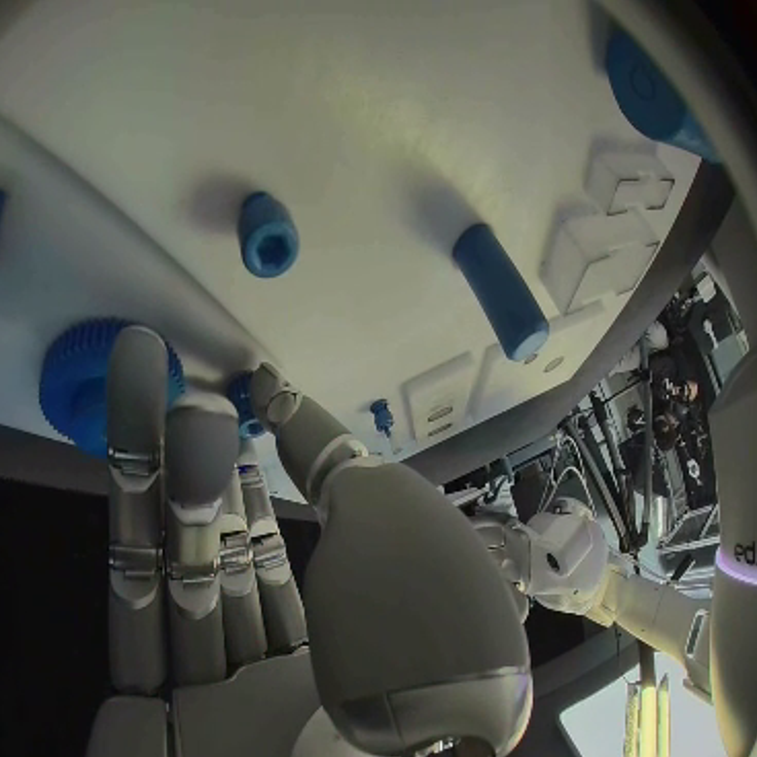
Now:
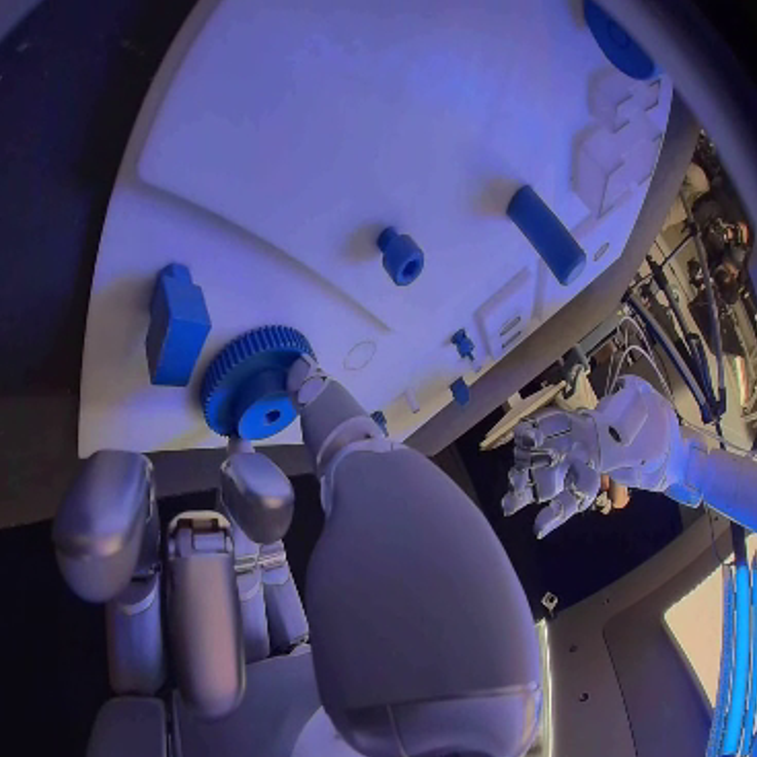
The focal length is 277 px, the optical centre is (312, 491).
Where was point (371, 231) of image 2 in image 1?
[234, 193]
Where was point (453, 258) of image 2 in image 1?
[371, 287]
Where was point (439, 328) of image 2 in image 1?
[353, 387]
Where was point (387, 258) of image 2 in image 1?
[241, 223]
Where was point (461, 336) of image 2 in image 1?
[382, 406]
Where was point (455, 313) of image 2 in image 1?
[375, 375]
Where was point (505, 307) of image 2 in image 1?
[436, 388]
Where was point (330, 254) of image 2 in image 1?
[165, 208]
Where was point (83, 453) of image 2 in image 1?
out of view
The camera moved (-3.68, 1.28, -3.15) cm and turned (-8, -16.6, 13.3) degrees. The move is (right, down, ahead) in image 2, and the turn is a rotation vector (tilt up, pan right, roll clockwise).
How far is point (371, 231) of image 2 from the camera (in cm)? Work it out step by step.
Match in image 1: (234, 193)
Lens distortion: too large to triangulate
Estimated depth ≈ 7.6 cm
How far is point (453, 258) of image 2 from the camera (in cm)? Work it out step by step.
Match in image 1: (371, 287)
Lens distortion: too large to triangulate
Estimated depth ≈ 10.1 cm
